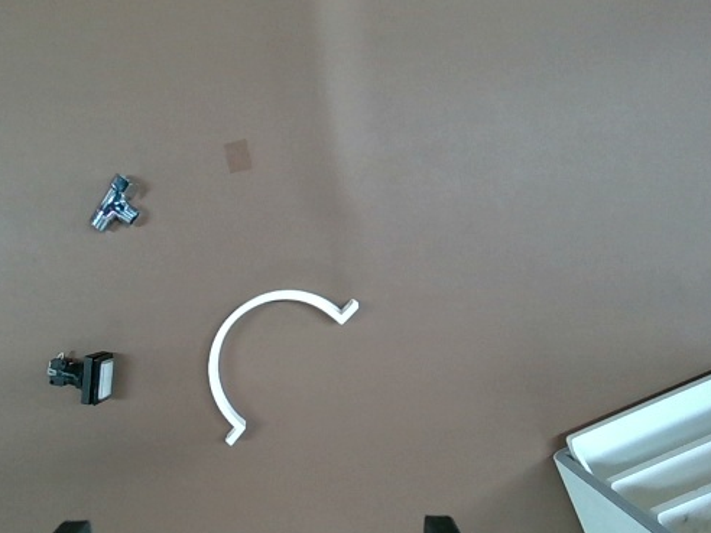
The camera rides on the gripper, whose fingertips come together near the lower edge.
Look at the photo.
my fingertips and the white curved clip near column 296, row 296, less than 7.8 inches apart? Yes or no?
No.

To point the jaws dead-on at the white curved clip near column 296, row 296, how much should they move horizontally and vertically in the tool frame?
0.4 inches to the right and 1.9 inches up.

